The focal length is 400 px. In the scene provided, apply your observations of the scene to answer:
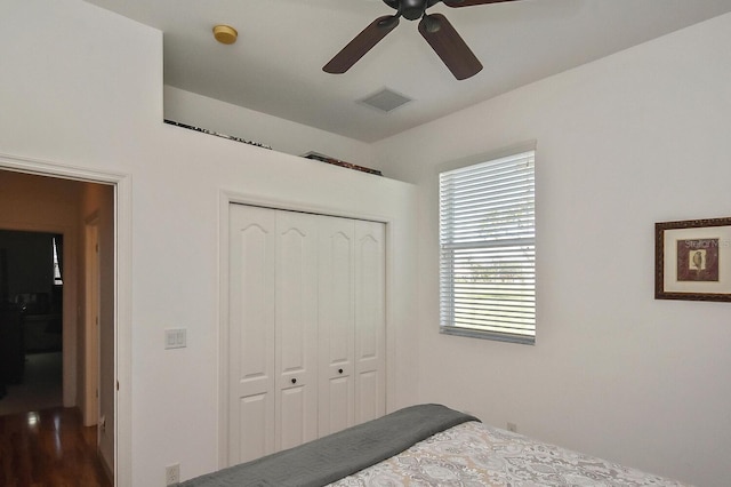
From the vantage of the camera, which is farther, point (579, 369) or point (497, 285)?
point (497, 285)

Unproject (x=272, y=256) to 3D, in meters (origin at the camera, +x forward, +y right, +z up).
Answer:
(2.74, -0.64, -0.09)

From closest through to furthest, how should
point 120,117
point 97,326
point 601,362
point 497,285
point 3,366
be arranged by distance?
point 120,117
point 601,362
point 497,285
point 97,326
point 3,366

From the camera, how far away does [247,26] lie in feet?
7.09

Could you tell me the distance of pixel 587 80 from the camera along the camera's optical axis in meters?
2.55

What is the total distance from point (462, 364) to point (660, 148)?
1.98 metres

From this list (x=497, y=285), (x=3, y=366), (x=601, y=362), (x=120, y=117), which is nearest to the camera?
(x=120, y=117)

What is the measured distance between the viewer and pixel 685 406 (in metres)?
2.12

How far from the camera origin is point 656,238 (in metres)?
2.24

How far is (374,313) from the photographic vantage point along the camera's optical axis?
3.37 metres

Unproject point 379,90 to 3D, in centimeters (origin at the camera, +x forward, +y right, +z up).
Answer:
(287, 10, 110)

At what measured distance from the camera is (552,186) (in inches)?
107

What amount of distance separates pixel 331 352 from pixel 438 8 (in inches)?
92.7

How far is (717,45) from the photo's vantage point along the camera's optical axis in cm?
209

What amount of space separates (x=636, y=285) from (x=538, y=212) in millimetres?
747

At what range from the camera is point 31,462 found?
303 centimetres

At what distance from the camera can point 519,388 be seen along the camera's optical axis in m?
2.82

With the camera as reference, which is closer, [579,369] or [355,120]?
[579,369]

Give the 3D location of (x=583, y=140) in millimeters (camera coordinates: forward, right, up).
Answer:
(2568, 1399, 665)

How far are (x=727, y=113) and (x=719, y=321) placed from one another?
107cm

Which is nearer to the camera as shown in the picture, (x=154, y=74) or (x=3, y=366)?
(x=154, y=74)

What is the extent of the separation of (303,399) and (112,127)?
2.09 meters

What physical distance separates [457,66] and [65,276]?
465 centimetres
